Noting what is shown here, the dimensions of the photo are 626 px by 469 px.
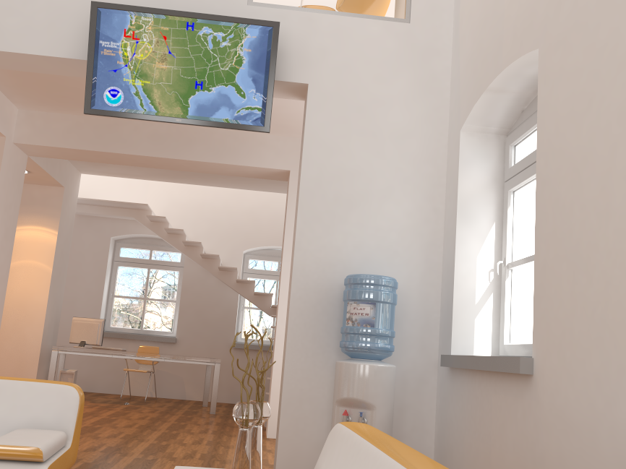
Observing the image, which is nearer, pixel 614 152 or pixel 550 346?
pixel 614 152

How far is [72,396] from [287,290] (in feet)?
12.8

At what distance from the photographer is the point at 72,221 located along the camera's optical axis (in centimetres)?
968

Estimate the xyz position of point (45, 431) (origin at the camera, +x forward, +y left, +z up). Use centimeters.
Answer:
(321, 136, -100)

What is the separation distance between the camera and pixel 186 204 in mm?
11213

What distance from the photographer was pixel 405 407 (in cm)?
463

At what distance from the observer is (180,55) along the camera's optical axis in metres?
4.75

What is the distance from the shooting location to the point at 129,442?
575 cm

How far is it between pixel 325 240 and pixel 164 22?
78.8 inches

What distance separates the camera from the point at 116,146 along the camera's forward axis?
23.8 ft

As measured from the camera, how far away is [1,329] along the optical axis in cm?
873

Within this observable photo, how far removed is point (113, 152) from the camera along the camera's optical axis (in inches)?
285

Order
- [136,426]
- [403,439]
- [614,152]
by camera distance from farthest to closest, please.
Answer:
[136,426] → [403,439] → [614,152]

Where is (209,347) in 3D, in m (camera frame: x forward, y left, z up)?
(10.82, 1.76, -1.91)

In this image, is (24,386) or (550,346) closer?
(550,346)

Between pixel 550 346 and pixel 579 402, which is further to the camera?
pixel 550 346

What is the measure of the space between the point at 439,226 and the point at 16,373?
6559 millimetres

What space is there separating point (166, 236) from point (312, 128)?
603 centimetres

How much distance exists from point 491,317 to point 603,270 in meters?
1.97

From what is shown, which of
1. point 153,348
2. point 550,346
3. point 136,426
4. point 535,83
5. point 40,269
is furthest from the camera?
point 153,348

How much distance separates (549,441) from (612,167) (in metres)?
1.24

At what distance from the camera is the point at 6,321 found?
8.75m

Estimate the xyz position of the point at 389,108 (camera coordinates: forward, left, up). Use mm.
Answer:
(5027, -593, 980)
